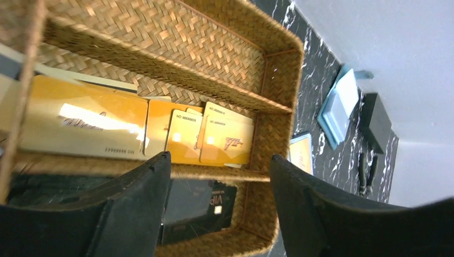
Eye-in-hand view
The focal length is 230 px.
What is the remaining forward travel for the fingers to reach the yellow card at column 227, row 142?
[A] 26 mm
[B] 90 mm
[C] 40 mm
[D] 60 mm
B
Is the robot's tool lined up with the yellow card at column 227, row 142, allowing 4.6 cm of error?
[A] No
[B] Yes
A
